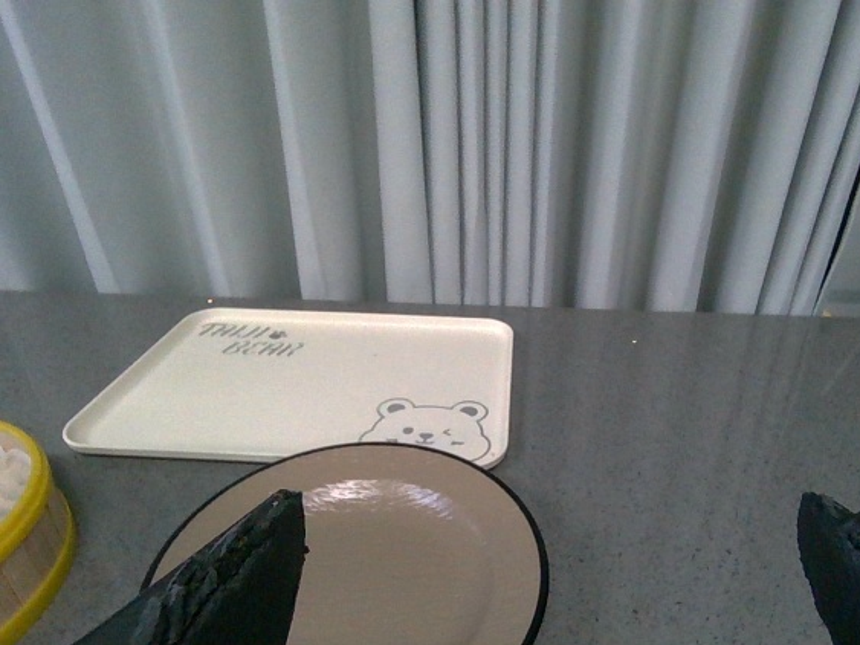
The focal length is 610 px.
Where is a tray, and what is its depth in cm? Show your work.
Location: (307, 384)
Edges: (115, 380), (511, 395)
Span in the image = √((511 − 115)² + (395 − 380)²) = 396 px
Physical span ≈ 37.3 cm
Depth = focal length × physical span ÷ span in the image = 610 × 37.3 ÷ 396 = 57.5 cm
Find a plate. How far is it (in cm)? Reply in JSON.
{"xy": [414, 581], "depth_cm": 37.1}
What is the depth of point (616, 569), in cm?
39.5
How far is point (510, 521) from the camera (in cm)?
38.0
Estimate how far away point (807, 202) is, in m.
0.66
